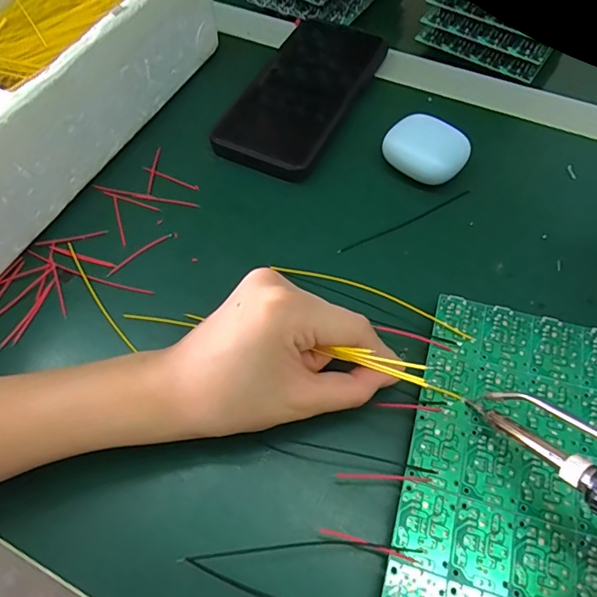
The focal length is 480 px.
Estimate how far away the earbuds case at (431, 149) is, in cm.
33.3
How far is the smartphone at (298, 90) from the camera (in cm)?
37.3
